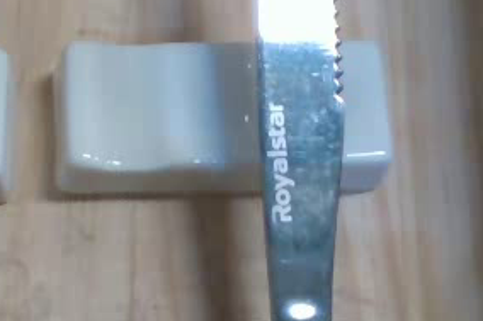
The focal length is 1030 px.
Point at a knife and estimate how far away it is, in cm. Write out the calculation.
Position in the image: (298, 31)
Edge pixels: (258, 93), (340, 91)
Apparent size = √((340 − 258)² + (93 − 91)²) = 82 px
True size ≈ 1.5 cm
Depth = focal length × true size ÷ apparent size = 1030 × 1.5 ÷ 82 = 18.8 cm
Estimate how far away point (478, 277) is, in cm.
24.0
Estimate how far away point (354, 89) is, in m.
0.235
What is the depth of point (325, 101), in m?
0.189
